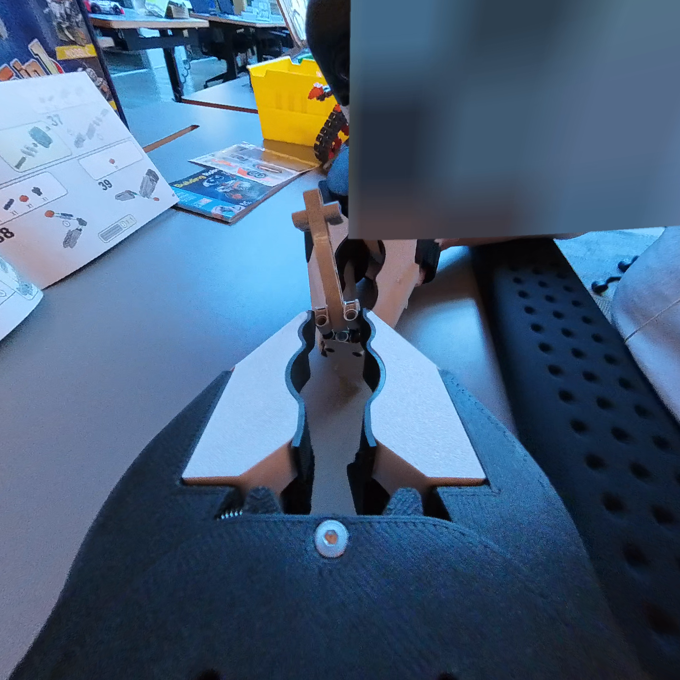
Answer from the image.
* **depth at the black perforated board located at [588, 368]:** 20.4 cm
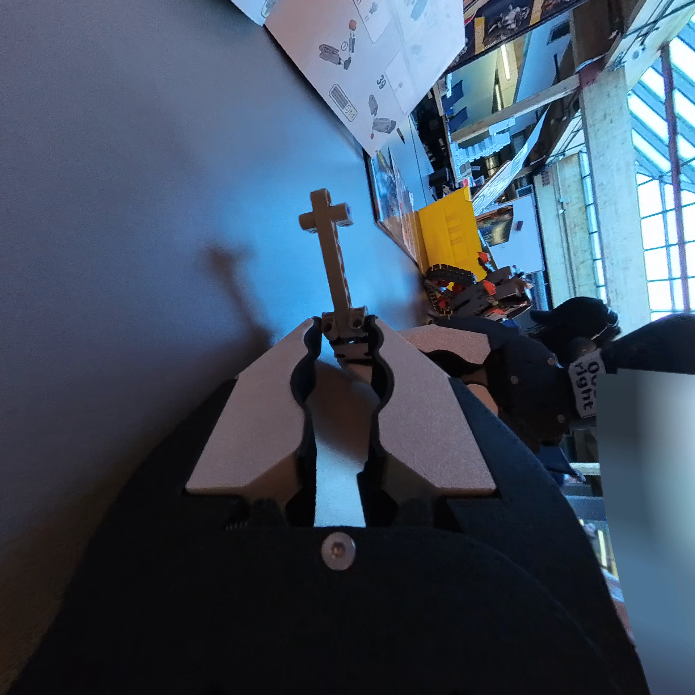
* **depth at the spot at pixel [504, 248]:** 354.5 cm
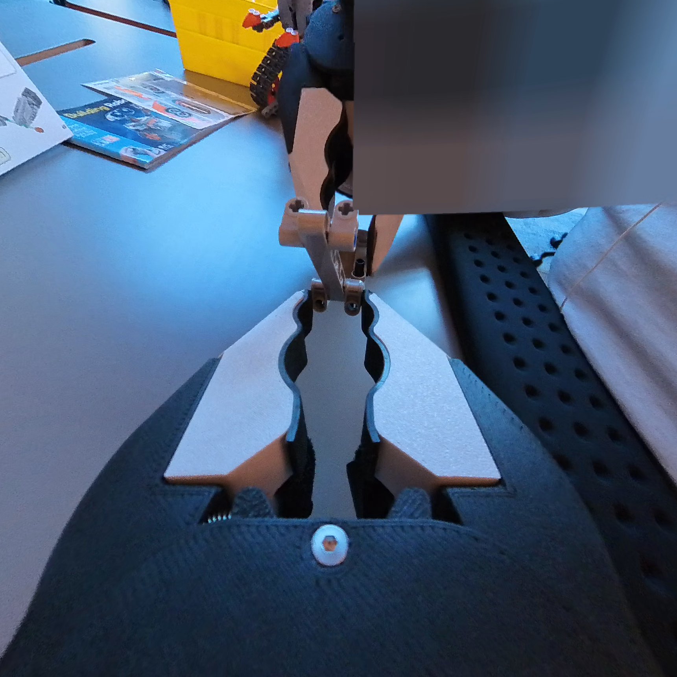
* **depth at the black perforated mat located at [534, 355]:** 22.0 cm
